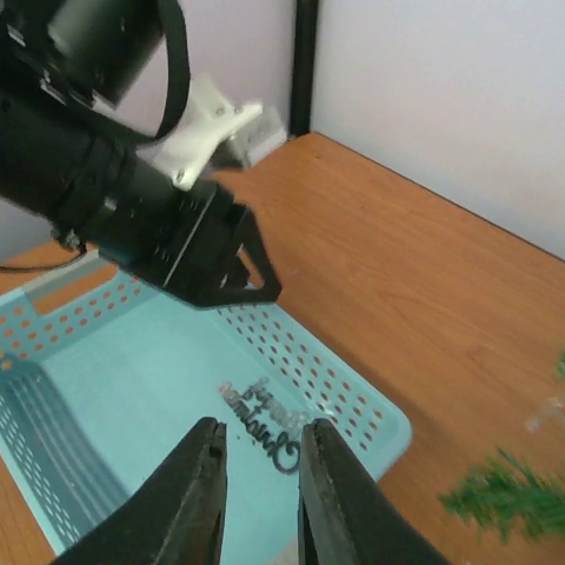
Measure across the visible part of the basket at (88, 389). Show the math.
Real size ≈ 21.5 cm
Edge pixels: (19, 487), (315, 339)
Size in the image = sqrt((315 - 19)^2 + (487 - 339)^2) = 331 px
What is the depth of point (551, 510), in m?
0.202
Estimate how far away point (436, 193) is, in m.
0.663
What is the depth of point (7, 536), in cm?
32.6
